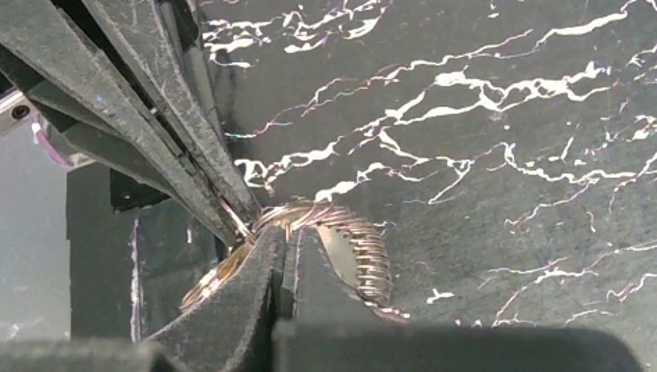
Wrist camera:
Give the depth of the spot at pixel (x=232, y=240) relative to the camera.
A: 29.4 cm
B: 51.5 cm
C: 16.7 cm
C
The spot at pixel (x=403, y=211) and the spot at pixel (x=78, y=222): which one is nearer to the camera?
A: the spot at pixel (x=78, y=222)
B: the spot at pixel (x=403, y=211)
B
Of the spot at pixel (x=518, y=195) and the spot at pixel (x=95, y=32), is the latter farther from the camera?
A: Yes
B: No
B
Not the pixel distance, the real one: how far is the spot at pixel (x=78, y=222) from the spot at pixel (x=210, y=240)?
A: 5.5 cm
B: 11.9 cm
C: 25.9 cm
B
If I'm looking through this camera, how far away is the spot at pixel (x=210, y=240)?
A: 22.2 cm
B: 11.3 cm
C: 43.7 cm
C
